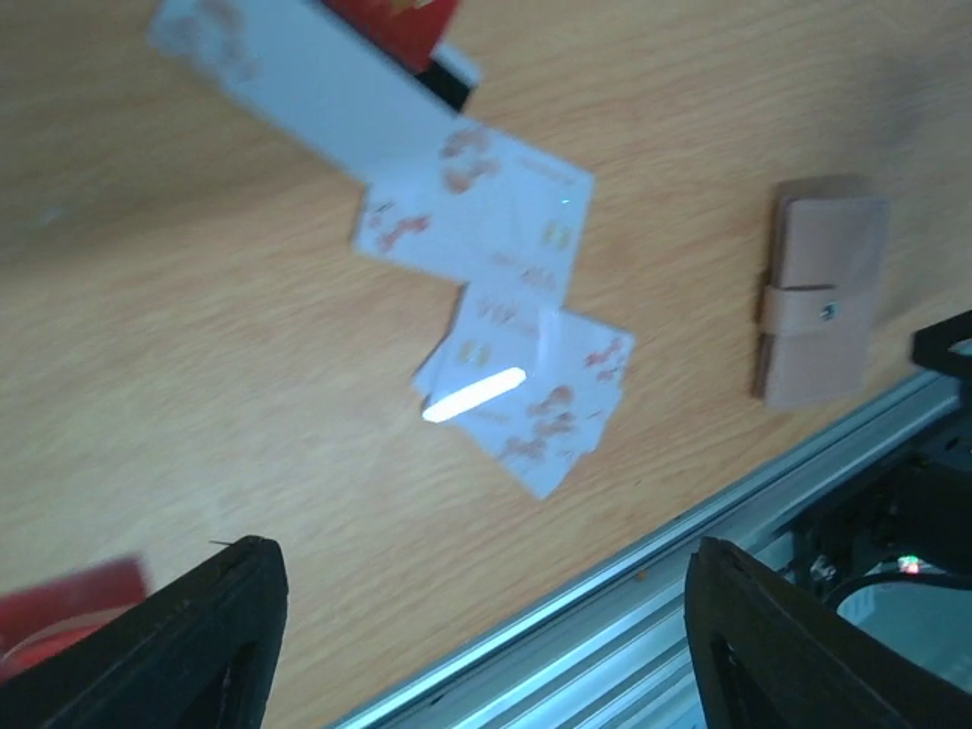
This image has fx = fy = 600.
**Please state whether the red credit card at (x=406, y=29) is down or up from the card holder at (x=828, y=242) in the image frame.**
up

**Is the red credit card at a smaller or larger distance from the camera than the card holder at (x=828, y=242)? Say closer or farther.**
closer

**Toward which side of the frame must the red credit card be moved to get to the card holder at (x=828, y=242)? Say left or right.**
right

